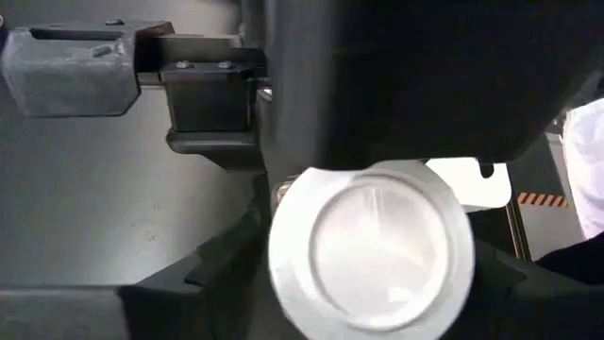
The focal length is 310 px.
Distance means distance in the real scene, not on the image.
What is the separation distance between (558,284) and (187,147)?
0.322 feet

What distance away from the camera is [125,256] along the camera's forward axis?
0.27m

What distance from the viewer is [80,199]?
0.28 metres

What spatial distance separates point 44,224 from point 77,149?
73 mm

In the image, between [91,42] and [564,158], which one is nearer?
[91,42]

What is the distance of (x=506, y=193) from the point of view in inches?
12.30

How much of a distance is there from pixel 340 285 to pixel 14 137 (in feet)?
1.16

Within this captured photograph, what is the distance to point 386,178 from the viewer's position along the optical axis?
6.4cm

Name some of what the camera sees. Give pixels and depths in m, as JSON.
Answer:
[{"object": "white round cap", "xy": [373, 250], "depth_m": 0.064}]

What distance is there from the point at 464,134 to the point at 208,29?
1.321ft

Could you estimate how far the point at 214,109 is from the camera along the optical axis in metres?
0.09

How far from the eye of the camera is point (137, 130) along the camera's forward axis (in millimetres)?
311

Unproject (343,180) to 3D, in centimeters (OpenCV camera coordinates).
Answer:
(0.8, 0.2, 6.3)

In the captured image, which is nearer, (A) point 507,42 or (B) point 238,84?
(A) point 507,42

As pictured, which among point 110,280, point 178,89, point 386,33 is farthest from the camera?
point 110,280

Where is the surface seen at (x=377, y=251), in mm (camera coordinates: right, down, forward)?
(15, 16, 64)

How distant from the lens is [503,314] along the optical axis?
60mm

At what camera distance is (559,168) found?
5.775ft
